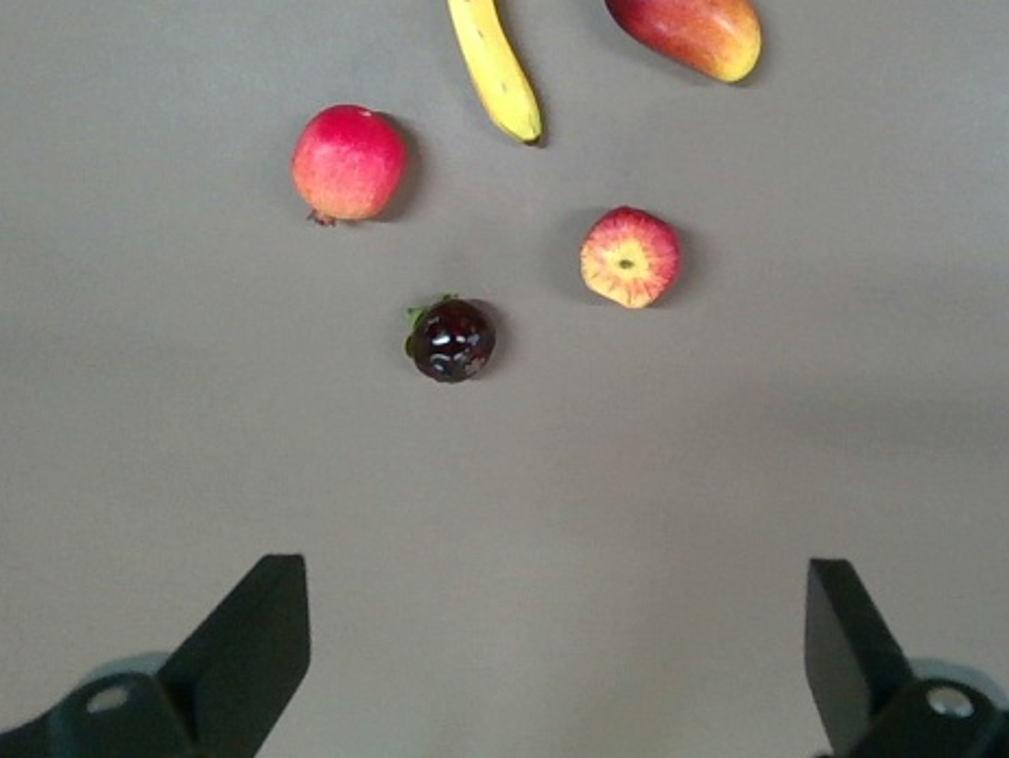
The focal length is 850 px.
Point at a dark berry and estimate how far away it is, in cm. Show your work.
Position in the image: (450, 344)
Endpoints: (407, 339), (494, 339)
Span in the image = 494 - 407 = 87 px
Actual span ~ 6.2 cm
Distance from the camera = focal length * actual span / span in the image = 850 * 6.2 / 87 = 60.6 cm
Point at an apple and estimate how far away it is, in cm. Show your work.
Position in the image: (630, 256)
Endpoints: (589, 236), (673, 278)
Span in the image = sqrt((673 - 589)**2 + (278 - 236)**2) = 94 px
Actual span ~ 6.3 cm
Distance from the camera = focal length * actual span / span in the image = 850 * 6.3 / 94 = 57.0 cm
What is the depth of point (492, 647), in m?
0.677
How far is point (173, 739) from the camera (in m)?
0.095
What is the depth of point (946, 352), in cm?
61.9
